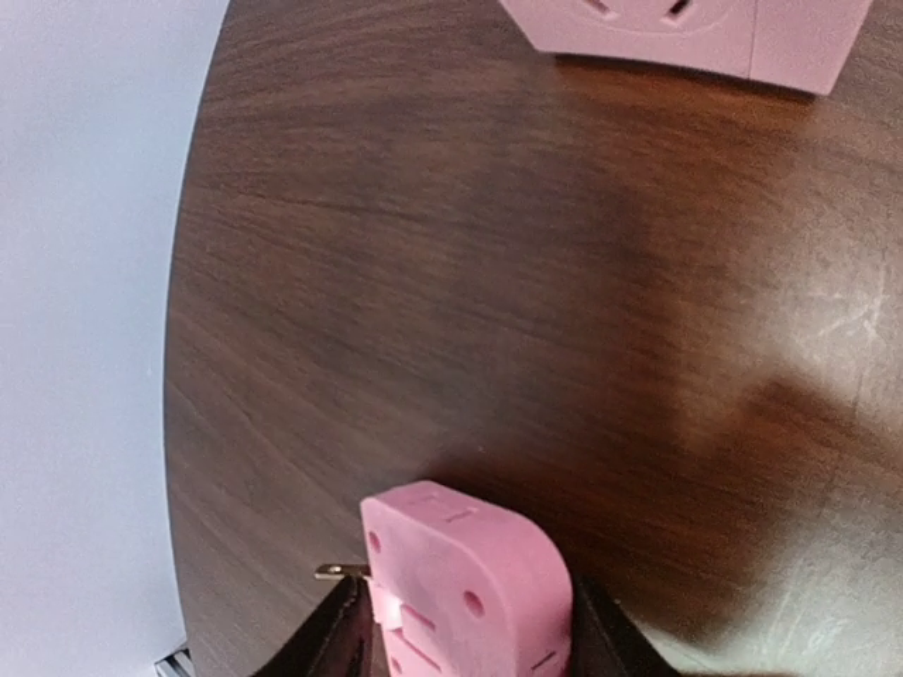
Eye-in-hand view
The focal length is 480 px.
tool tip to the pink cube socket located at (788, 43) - 0.12 metres
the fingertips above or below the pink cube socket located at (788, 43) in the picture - below
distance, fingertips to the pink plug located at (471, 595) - 0.02 metres
